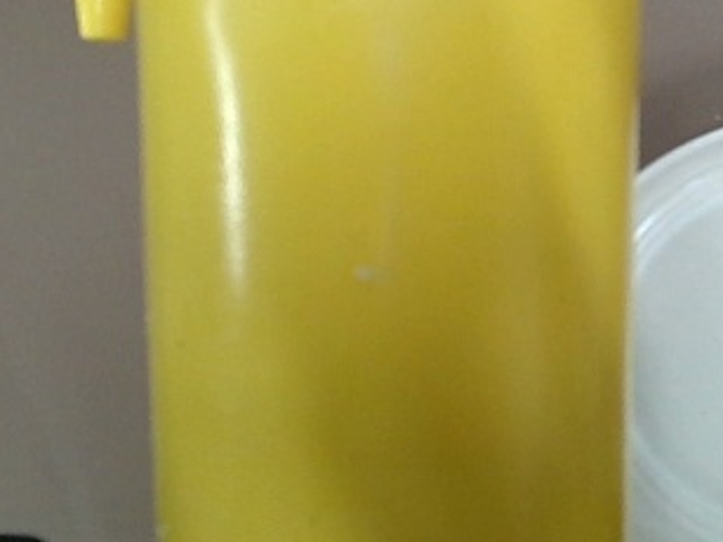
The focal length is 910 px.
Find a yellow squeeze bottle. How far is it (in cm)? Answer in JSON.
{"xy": [385, 57], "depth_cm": 7.3}
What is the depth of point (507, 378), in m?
0.08
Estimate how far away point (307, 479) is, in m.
0.08
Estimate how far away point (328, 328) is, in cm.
7.6
